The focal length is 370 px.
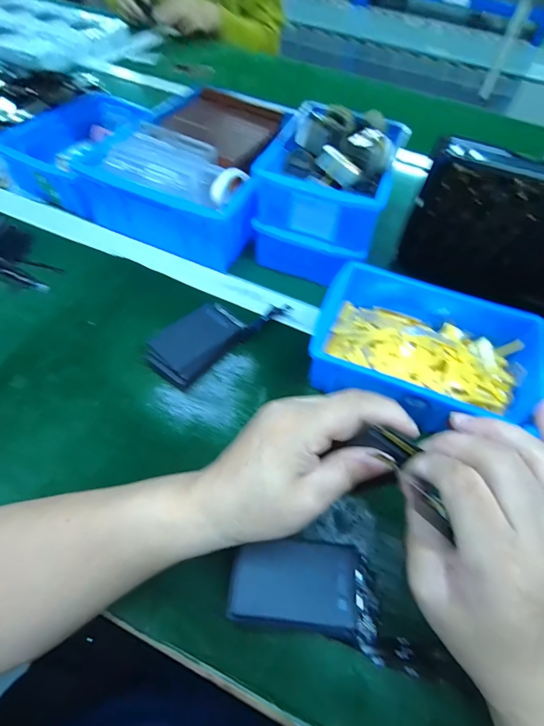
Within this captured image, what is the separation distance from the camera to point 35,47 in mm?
837

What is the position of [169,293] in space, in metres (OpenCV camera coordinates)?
(-0.115, -0.078, 0.418)

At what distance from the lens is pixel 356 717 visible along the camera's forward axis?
0.233 metres

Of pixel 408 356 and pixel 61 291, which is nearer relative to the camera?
pixel 408 356

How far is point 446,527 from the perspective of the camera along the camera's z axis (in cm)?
16.9

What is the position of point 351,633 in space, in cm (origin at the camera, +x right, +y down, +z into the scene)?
(4.9, 16.7, 23.0)

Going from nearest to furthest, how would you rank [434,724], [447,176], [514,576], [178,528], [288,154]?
[514,576] → [178,528] → [434,724] → [447,176] → [288,154]

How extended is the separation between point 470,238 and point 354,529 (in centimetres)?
30.9

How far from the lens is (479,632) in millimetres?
163

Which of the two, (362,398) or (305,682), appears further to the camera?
(305,682)

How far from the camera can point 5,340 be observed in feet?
1.223

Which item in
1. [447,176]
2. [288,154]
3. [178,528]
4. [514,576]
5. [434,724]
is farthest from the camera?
[288,154]

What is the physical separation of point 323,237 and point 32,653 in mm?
407

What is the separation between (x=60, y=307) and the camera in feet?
1.333

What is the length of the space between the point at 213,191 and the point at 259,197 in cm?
7.1

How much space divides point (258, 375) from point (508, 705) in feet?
0.925

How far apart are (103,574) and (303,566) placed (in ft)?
0.390

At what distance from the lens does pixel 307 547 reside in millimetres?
247

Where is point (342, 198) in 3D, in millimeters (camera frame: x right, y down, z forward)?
(69, -162, 368)

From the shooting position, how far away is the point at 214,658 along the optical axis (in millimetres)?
242

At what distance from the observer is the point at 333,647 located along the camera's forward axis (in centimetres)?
25.0

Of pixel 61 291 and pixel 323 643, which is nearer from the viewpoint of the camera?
pixel 323 643

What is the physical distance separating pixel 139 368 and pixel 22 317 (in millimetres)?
144
